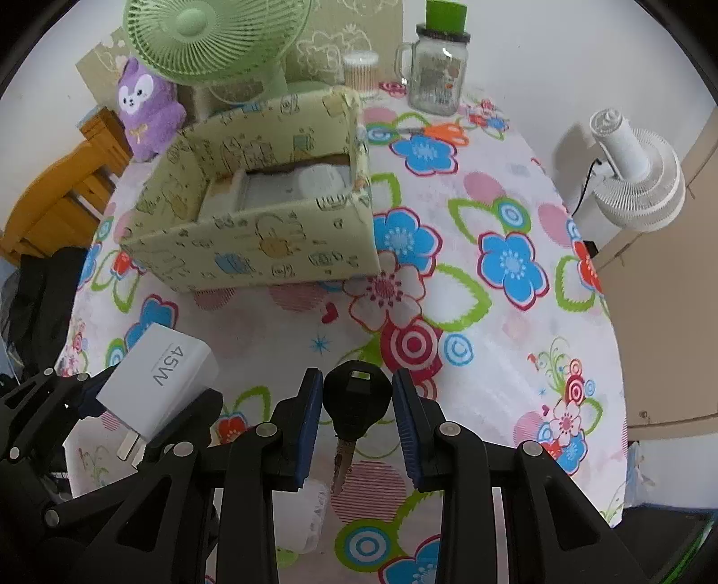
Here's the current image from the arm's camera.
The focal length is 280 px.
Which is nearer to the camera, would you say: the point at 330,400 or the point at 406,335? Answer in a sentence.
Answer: The point at 330,400 is in front.
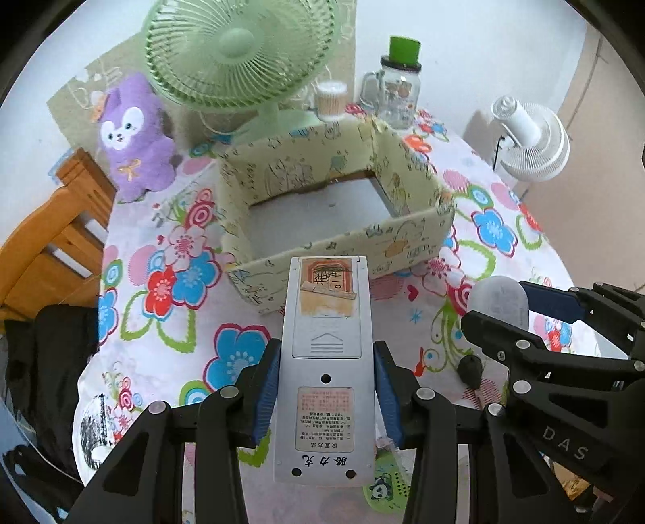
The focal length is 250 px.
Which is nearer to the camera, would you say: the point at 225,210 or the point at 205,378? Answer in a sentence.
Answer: The point at 225,210 is in front.
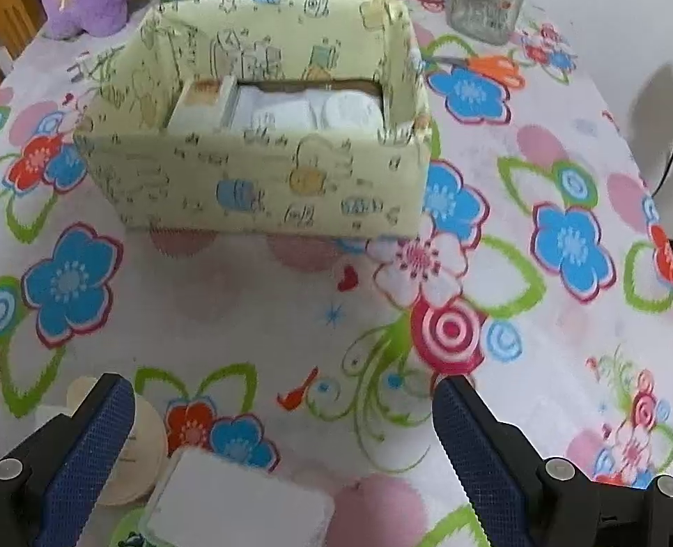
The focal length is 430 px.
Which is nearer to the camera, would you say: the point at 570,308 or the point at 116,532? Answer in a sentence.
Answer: The point at 116,532 is in front.
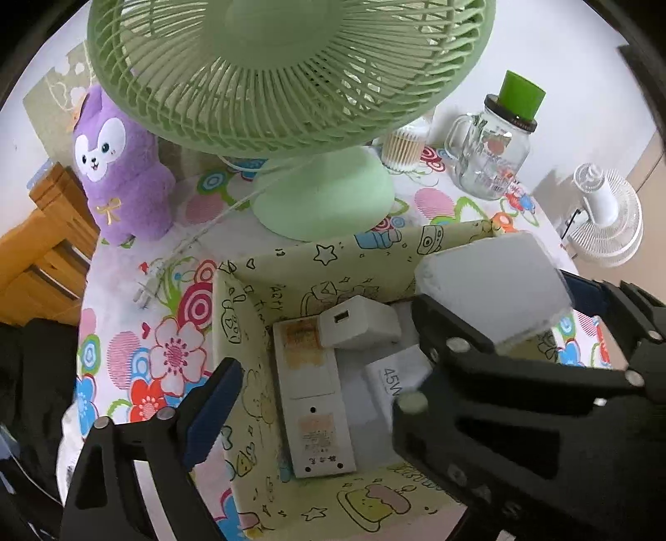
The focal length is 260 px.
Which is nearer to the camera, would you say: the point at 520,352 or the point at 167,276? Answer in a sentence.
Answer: The point at 520,352 is in front.
